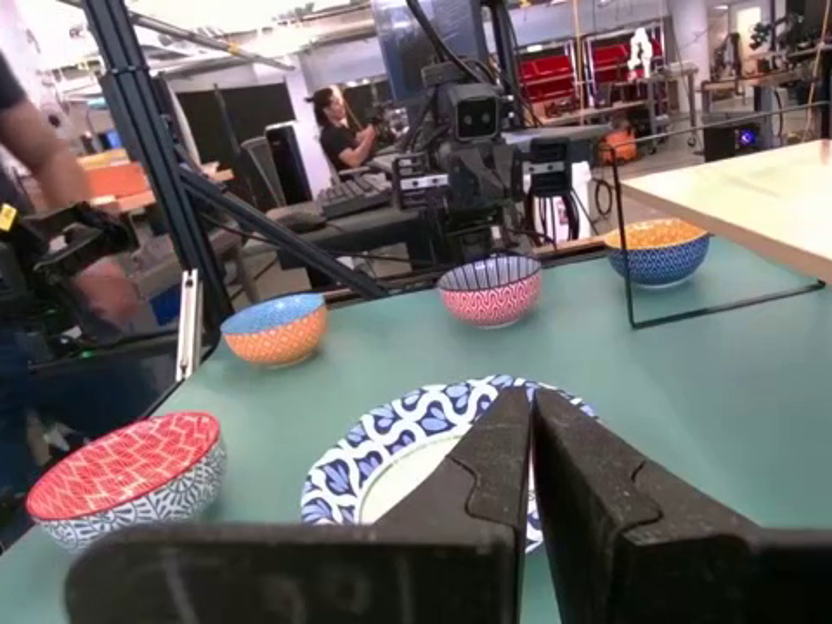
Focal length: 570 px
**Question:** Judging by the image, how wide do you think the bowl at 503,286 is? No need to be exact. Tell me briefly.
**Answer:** Somewhere near 4 inches.

